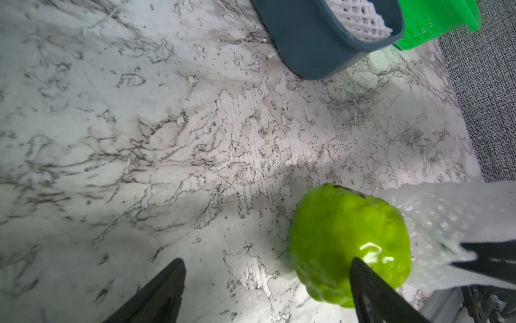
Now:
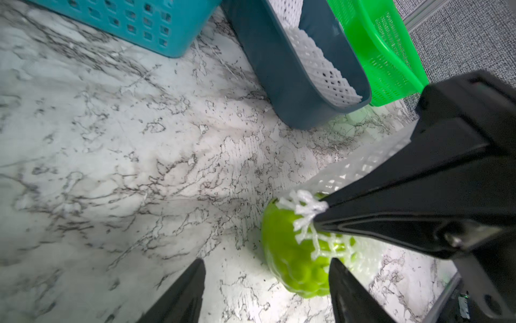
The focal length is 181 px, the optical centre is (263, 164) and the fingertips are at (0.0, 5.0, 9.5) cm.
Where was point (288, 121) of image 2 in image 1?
[298, 70]
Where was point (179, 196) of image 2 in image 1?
[169, 161]
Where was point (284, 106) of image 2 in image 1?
[292, 51]
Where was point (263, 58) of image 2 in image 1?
out of view
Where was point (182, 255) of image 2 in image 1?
[178, 226]
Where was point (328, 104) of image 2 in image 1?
[348, 45]
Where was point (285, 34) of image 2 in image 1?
out of view
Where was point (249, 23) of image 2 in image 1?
out of view
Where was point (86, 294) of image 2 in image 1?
[72, 269]
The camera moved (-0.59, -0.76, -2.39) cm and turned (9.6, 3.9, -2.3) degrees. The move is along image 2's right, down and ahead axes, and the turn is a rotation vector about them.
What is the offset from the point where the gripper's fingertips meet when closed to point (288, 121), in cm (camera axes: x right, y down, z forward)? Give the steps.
In image 1: (298, 70)
Lens distortion: small, but non-square pixels can throw off triangulation
Depth by eye ~ 21.8 cm
Right of the camera ~ 3.1 cm
Down from the camera ~ -4.8 cm
From the fingertips = (right, down, depth) - fingertips = (3.1, -4.8, 21.8) - (0.0, 5.0, 9.5) = (3.1, -9.8, 12.3) cm
Would the fingertips close on that exact spot? no
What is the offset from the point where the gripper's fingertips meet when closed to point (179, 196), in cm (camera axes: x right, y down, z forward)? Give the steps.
In image 1: (169, 161)
Lens distortion: small
Corrected for the turn = (169, 161) rotated by (-9.6, -3.9, 2.3) degrees = (151, 188)
Disparity in x = 151 - 179 = -28 px
Pixels from centre = 151 - 263 = -112 px
Depth = (focal length * move right - pixels from centre * move ahead) / disparity = (181 * (-0.59) - (-112) * (-2.39)) / (-28) = (-106.79 - 267.68) / (-28) = -374.47 / (-28) = 13.4 cm
Right of the camera ~ -6.2 cm
Down from the camera ~ 2.2 cm
From the fingertips = (right, down, depth) - fingertips = (-6.2, 2.2, 13.4) - (0.0, 5.0, 9.5) = (-6.2, -2.8, 3.9) cm
Would the fingertips close on that exact spot? no
